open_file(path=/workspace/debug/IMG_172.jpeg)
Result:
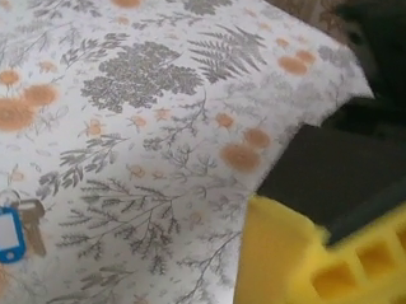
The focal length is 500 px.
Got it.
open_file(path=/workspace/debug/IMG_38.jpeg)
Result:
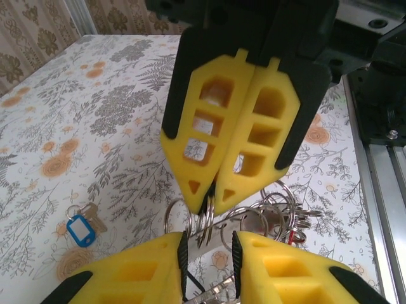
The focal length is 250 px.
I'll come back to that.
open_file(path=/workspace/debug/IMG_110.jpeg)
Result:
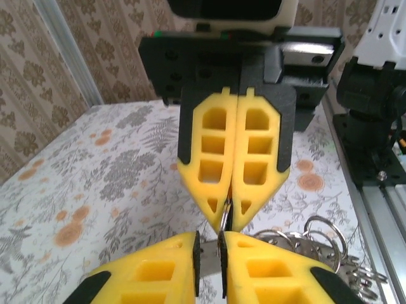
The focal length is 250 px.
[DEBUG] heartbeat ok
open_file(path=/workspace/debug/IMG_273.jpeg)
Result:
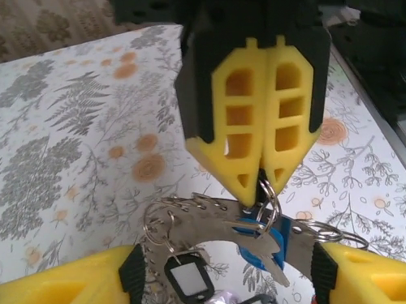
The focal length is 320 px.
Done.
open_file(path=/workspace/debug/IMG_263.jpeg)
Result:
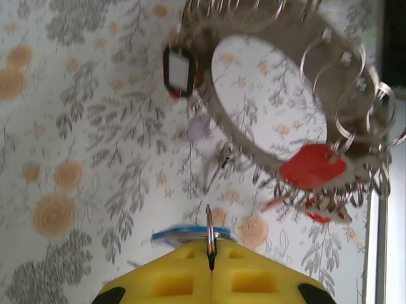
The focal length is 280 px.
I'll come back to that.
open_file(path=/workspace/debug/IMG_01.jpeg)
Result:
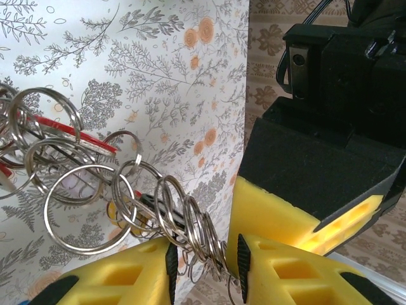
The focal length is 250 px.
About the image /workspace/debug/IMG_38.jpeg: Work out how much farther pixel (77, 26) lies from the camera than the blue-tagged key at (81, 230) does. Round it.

~47 cm.

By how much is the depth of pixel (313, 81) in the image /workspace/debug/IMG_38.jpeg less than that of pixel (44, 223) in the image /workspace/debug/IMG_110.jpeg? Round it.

35 cm.

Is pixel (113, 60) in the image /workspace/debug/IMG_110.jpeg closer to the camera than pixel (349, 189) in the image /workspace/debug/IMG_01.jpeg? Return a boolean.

False

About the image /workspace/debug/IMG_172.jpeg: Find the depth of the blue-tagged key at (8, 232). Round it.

~35 cm.

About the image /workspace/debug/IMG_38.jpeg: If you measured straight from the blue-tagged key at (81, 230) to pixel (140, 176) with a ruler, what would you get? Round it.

~10 cm.

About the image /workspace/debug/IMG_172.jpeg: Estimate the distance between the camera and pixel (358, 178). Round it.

~13 cm.

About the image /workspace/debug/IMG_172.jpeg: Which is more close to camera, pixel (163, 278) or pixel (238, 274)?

Pixel (238, 274).

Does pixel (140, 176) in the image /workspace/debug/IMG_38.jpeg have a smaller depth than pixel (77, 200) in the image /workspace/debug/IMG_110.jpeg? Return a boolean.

True

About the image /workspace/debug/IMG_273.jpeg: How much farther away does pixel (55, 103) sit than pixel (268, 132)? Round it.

~38 cm.

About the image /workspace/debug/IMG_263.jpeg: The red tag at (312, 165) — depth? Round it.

~14 cm.

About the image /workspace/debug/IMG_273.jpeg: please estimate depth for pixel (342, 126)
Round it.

~34 cm.

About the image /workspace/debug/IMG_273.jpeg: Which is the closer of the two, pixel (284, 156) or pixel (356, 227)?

Pixel (284, 156).

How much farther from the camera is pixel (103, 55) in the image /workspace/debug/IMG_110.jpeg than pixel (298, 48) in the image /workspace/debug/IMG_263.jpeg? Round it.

67 cm.

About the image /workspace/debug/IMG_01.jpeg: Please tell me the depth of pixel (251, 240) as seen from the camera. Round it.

~8 cm.

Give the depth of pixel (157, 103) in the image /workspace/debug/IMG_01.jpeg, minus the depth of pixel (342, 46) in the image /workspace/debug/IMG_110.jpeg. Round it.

25 cm.

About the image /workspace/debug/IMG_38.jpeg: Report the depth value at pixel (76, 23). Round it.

~76 cm.

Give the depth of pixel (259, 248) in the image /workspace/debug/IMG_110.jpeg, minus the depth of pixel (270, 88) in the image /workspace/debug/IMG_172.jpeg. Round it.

-52 cm.

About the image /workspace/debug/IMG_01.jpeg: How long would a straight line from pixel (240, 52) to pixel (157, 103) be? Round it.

~24 cm.

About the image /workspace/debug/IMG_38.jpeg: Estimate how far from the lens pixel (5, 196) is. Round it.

~35 cm.

